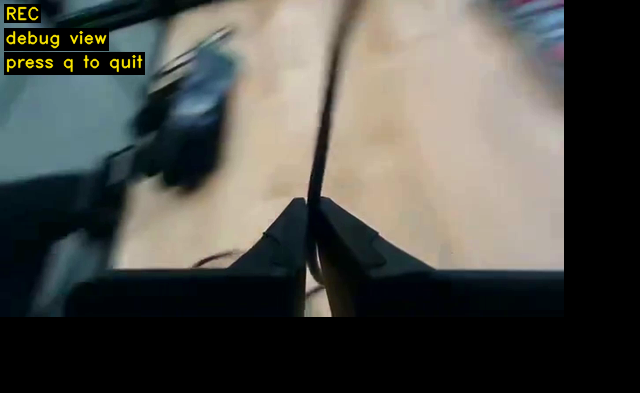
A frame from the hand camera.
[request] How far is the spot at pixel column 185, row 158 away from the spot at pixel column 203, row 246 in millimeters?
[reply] 101 millimetres.
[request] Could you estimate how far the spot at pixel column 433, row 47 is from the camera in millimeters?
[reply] 375 millimetres.
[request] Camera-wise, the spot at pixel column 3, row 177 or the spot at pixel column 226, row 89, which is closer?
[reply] The spot at pixel column 226, row 89.
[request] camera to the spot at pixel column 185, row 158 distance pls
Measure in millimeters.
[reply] 328 millimetres.
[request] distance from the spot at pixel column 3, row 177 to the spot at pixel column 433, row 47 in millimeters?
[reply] 2186 millimetres.
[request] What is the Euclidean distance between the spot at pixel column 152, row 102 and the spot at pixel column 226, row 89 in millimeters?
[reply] 98 millimetres.
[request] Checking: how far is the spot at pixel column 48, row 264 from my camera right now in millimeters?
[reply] 330 millimetres.
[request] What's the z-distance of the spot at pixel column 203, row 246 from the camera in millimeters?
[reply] 304 millimetres.
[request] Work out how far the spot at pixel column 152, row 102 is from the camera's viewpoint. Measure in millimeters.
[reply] 371 millimetres.
